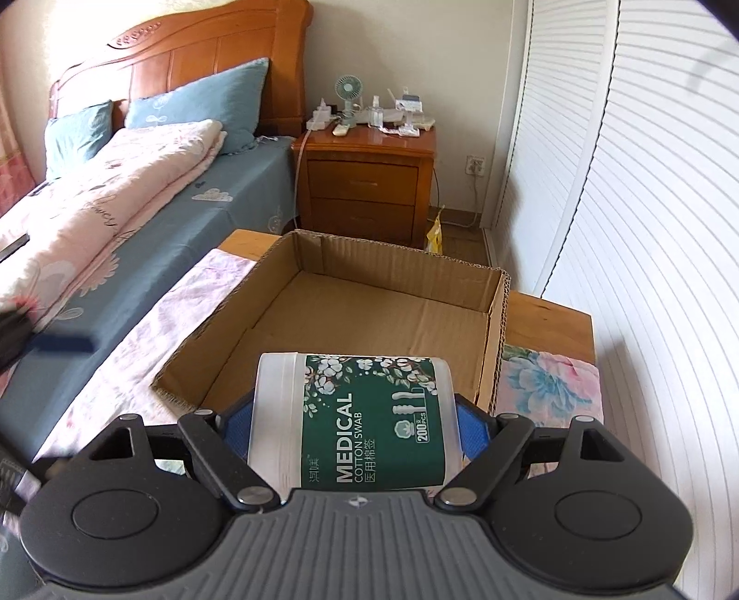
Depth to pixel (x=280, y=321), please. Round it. 37 cm
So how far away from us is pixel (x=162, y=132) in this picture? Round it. 95 cm
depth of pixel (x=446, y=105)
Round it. 117 cm
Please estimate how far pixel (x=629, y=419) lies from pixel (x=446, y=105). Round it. 130 cm
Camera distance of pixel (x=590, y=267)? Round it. 53 cm
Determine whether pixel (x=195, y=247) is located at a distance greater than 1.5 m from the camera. no
